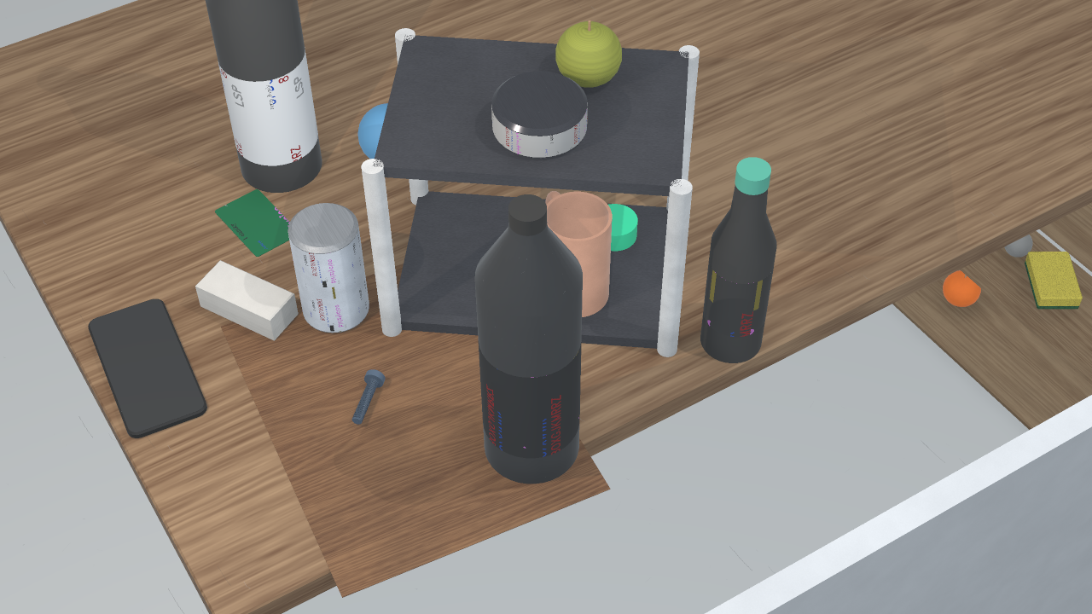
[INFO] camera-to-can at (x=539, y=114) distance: 1.35 m
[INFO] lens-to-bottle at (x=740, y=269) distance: 1.40 m
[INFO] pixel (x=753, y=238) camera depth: 1.38 m
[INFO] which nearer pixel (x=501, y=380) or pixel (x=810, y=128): pixel (x=501, y=380)
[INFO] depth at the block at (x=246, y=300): 1.51 m
